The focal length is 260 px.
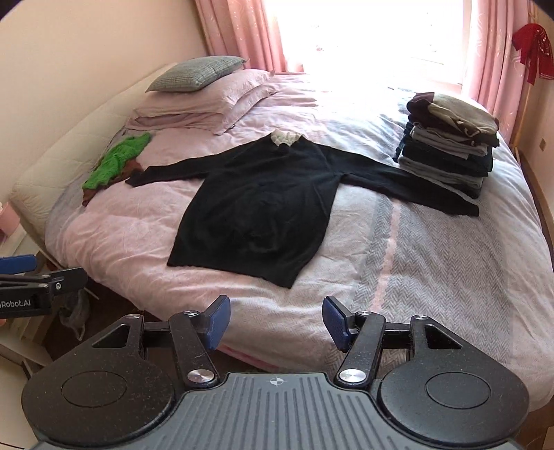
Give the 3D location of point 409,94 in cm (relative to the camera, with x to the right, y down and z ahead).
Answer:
(67.5, -74.5, 104.7)

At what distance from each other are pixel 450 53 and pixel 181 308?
2869 mm

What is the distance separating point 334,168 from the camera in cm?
74.7

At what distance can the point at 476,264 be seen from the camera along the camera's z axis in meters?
0.456

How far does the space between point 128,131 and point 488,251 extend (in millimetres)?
1687

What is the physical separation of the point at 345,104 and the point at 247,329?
1031 mm

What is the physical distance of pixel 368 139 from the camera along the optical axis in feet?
2.730

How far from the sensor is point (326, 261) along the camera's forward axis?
554mm

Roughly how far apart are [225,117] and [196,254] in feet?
2.287

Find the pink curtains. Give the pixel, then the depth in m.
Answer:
(239, 31), 1.543 m

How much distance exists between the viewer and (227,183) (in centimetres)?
78.2

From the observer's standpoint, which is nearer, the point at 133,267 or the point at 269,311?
the point at 269,311

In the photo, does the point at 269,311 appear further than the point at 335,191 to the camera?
No

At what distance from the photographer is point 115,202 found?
2.738 ft

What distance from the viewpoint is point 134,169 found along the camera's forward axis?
0.955 meters

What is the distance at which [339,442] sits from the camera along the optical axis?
3.8cm

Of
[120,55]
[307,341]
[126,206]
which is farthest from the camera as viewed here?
[120,55]

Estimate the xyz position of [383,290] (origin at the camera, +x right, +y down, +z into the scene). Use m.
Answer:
(0.216, 0.103, 0.491)
